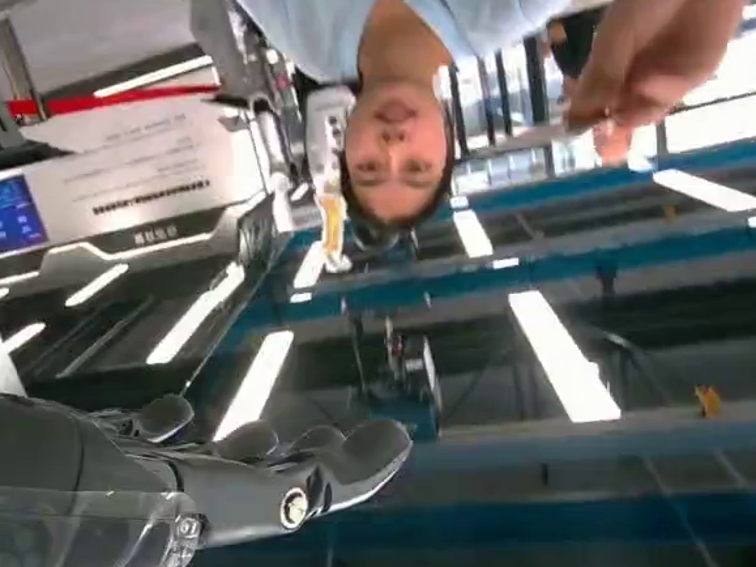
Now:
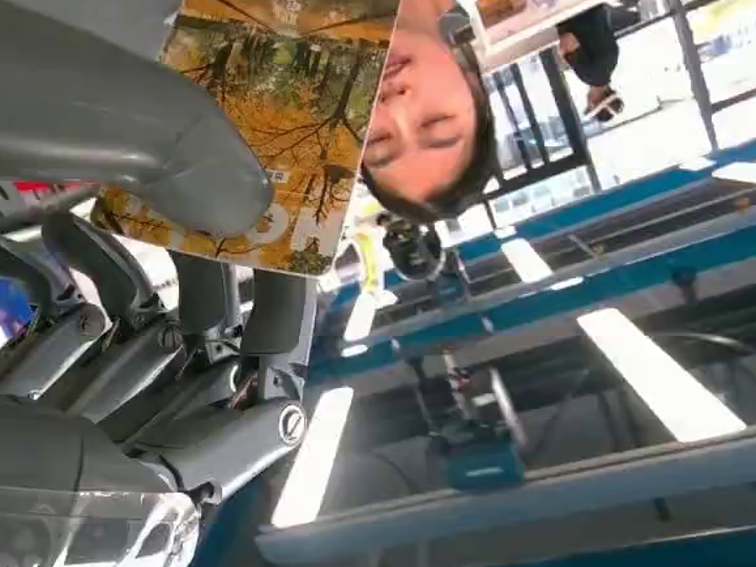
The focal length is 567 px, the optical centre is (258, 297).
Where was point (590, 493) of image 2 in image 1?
[489, 453]
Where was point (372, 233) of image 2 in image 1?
[339, 201]
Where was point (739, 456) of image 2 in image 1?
[613, 436]
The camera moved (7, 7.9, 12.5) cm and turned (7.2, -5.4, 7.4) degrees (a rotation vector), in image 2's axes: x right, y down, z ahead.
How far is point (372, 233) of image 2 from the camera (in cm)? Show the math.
Same point in image 1: (339, 201)
Lens distortion: small
With the camera's turn undone = (339, 201) rotated by (-7.2, 5.4, -7.4) degrees = (384, 259)
Parallax in y = 259 − 233 = 26 px
Pixels from centre = 259 − 297 = -38 px
Depth = (focal length × move down − pixels from centre × move ahead) / parallax = (567 × 7.9 − (-38) × 12.5) / 26 = (4479.3 − (-475)) / 26 = 4954.3 / 26 = 190.6 cm
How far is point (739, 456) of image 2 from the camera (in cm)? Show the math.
Same point in image 1: (613, 436)
Lens distortion: too large to triangulate
Depth ≈ 171.4 cm
